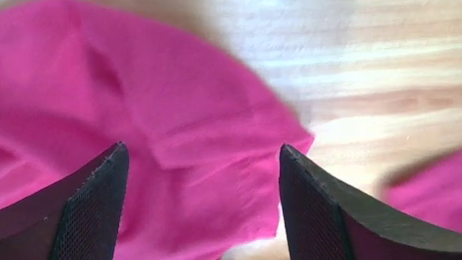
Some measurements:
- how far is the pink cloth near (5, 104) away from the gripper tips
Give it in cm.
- 8.7 centimetres.
